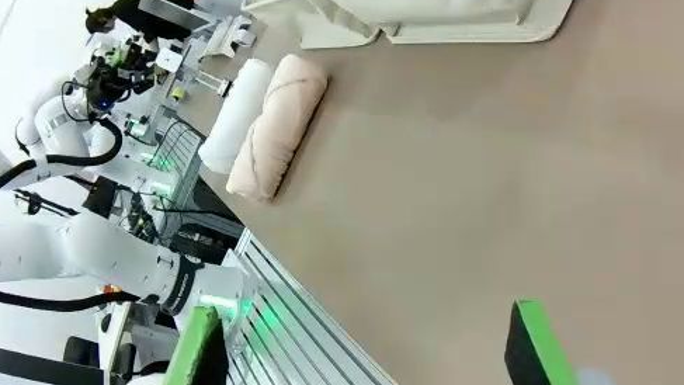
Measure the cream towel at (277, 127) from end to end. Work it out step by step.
Actual span ≈ 21.2 cm
Edges: (245, 196), (309, 61)
Apparent span = √((309 - 245)² + (196 - 61)²) = 149 px
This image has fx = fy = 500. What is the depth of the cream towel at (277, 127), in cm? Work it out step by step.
Distance from the camera = focal length × actual span / apparent span = 500 × 21.2 / 149 = 71.1 cm
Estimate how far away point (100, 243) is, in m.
0.85
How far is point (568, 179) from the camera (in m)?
0.34
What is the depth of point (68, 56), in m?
3.70
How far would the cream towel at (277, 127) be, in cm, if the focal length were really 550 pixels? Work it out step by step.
Distance from the camera = focal length × actual span / apparent span = 550 × 21.2 / 149 = 78.3 cm
